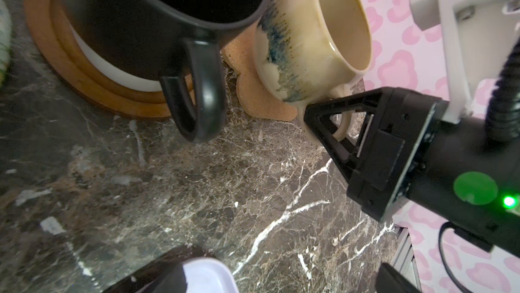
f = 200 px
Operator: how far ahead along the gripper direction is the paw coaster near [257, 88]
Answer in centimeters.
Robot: about 16.9 cm
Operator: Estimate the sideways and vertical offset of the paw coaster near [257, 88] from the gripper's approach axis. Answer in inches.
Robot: 0.8 in left, 2.1 in up
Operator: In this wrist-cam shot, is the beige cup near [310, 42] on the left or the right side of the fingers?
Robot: right
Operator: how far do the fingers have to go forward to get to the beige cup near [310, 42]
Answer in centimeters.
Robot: about 10.0 cm
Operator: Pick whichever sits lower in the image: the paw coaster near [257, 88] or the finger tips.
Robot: the finger tips
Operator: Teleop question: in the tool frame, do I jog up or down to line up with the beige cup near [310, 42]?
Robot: up
